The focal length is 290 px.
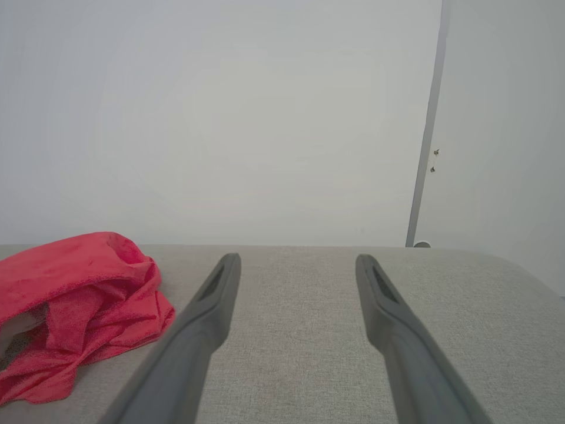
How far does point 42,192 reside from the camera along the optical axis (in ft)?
2.098

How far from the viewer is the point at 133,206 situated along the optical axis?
0.641 meters

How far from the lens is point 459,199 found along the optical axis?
2.101ft

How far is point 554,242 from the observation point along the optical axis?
0.663 metres

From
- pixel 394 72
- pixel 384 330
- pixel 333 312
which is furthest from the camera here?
pixel 394 72

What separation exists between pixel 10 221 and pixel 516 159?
1128 millimetres

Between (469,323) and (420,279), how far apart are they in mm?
83

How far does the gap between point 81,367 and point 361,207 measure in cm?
51.4

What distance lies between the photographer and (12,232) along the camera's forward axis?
0.684m

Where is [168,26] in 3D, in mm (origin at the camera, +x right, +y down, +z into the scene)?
(-192, -315, 494)

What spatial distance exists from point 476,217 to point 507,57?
334 mm

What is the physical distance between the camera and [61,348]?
0.239 m

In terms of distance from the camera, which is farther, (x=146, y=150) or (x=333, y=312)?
(x=146, y=150)

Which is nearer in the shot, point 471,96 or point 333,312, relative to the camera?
point 333,312

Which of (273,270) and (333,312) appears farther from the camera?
(273,270)

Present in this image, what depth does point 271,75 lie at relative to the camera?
51.7 cm

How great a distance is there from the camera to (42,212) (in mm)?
660

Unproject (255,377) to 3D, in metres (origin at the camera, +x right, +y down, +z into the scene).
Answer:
(-0.022, 0.139, 0.246)

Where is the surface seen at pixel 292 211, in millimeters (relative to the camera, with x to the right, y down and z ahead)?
(23, -2, 626)

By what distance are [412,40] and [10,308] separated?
1.994 ft

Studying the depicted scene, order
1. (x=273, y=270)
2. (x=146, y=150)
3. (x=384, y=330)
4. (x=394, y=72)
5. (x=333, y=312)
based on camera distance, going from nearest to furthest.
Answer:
(x=384, y=330)
(x=333, y=312)
(x=273, y=270)
(x=394, y=72)
(x=146, y=150)

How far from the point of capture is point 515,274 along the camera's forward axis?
0.398m

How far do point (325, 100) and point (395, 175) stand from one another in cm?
20.0
